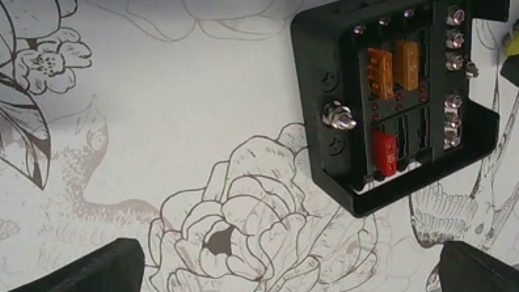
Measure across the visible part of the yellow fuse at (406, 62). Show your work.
True size ≈ 1.9 cm
Endpoints: (406, 41), (406, 89)
Size in the image = 89 − 41 = 48 px
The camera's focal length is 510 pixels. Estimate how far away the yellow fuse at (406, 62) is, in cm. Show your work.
Distance from the camera = focal length × true size ÷ size in the image = 510 × 1.9 ÷ 48 = 20.2 cm
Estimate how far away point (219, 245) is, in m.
0.236
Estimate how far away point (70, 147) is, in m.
0.183
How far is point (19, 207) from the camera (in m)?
0.183
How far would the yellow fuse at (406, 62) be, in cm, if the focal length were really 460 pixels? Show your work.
Distance from the camera = focal length × true size ÷ size in the image = 460 × 1.9 ÷ 48 = 18.2 cm
